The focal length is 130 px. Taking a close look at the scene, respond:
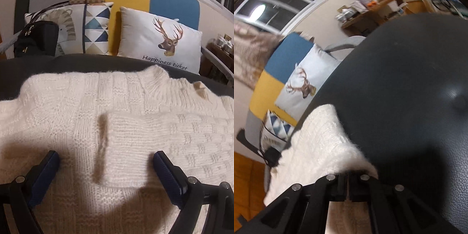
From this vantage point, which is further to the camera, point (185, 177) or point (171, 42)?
point (171, 42)

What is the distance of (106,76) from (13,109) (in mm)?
128

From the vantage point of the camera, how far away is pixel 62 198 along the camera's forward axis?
0.269 feet

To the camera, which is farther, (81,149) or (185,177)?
(81,149)

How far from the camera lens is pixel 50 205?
2.98 inches

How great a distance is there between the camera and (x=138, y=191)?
0.308 feet

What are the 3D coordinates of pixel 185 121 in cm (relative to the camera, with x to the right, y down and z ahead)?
(8.5, 0.6, 14.9)

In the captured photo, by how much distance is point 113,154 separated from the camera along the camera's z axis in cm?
10.3

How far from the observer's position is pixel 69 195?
85 millimetres

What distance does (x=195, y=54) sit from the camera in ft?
2.00

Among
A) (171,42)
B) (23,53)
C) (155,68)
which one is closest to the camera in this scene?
(155,68)

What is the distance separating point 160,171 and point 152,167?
0.01 meters

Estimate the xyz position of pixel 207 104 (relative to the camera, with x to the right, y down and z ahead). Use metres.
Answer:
(0.156, -0.021, 0.185)

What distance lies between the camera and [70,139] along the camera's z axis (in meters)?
0.11

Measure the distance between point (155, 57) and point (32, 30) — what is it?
63.2 cm

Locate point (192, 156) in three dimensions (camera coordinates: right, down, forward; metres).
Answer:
(0.082, 0.042, 0.121)

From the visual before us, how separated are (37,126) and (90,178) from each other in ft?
0.24

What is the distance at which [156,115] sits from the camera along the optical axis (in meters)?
0.15

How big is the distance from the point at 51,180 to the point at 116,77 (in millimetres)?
144

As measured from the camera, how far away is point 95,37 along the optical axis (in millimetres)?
554

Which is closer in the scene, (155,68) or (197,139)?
(197,139)

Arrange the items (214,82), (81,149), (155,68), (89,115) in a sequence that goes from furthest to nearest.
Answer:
(214,82) → (155,68) → (89,115) → (81,149)

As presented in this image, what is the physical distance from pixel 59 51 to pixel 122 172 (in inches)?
26.82
